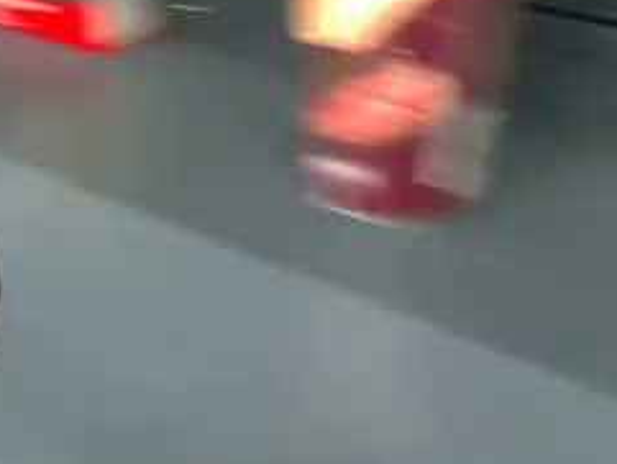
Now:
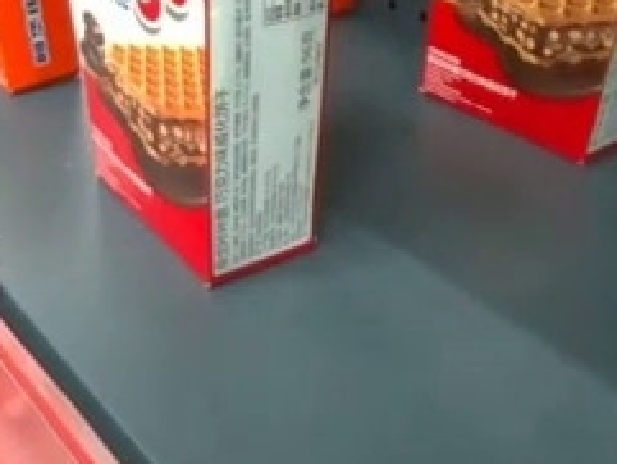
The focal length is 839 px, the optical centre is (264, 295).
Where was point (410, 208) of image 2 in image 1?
out of view
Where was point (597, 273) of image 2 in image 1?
[71, 117]
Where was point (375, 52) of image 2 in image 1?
out of view
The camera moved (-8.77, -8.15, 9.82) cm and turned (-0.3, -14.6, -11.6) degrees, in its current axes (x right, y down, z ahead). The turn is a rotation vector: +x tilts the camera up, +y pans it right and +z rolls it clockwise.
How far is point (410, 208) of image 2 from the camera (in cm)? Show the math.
Same point in image 1: out of view, so can't triangulate
Depth ≈ 32.0 cm
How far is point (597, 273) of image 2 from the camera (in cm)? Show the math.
Same point in image 1: (71, 117)
Lens distortion: small
Corrected for the turn = (71, 117) rotated by (0.3, 14.6, 11.6) degrees = (326, 103)
Disparity in x = 326 − 597 = -271 px
Pixels from centre = 326 − 264 = 62 px
Depth = (focal length × move right − pixels from centre × move ahead) ÷ disparity = (839 × (-8.77) − 62 × 9.82) ÷ (-271) = (-7358.03 − 608.84) ÷ (-271) = -7966.87 ÷ (-271) = 29.4 cm
